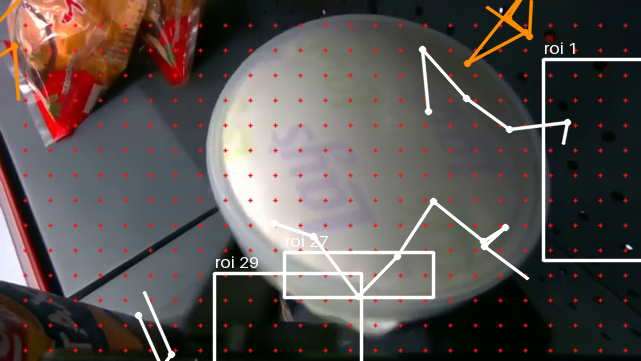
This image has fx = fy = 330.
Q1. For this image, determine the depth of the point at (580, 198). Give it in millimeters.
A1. 188 mm.

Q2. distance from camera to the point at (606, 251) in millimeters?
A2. 191 mm.

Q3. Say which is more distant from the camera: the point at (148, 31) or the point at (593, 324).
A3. The point at (148, 31).

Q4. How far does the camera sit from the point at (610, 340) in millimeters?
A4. 223 mm.

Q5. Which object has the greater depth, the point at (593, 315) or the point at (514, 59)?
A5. The point at (593, 315).

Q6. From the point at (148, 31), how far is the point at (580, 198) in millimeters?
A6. 393 mm.

